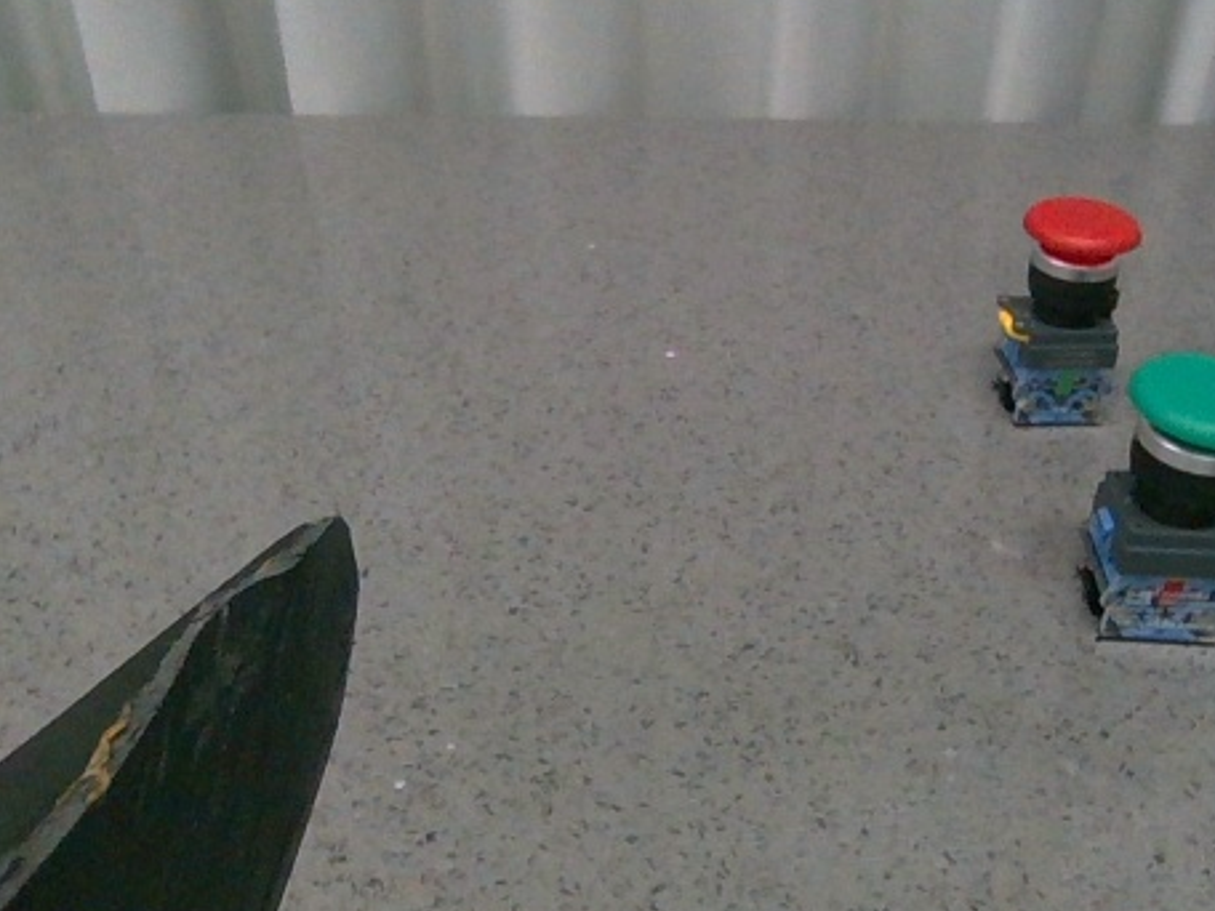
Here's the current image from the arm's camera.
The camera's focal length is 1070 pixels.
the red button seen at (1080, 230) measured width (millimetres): 36
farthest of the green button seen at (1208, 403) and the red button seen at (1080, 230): red button
